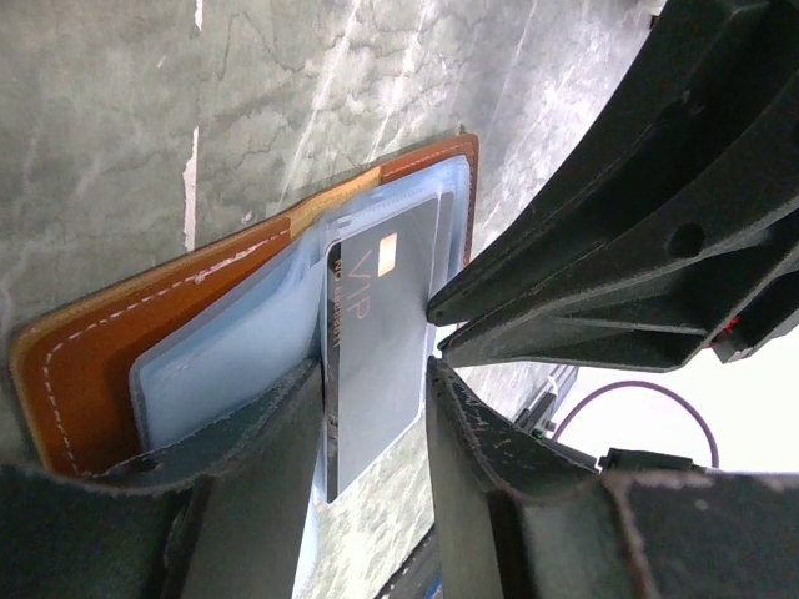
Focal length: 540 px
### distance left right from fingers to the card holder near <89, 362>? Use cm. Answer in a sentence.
Seen from the wrist camera, the card holder near <89, 362> is offset from the fingertips by 4.4 centimetres to the left.

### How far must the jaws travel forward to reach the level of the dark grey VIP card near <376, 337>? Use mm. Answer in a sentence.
The approach depth from the fingertips to the dark grey VIP card near <376, 337> is about 13 millimetres.

